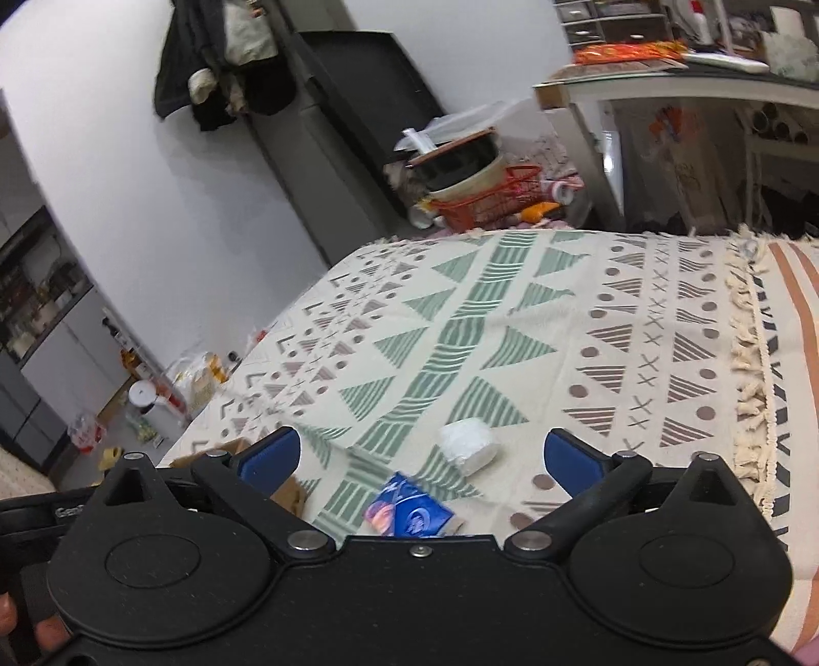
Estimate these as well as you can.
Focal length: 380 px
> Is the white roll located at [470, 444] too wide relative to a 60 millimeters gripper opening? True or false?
False.
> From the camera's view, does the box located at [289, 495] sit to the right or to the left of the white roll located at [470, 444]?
Left.
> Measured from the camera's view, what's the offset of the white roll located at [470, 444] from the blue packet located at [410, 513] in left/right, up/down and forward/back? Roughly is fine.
Right by 47 millimeters, up by 49 millimeters, forward by 23 millimeters.
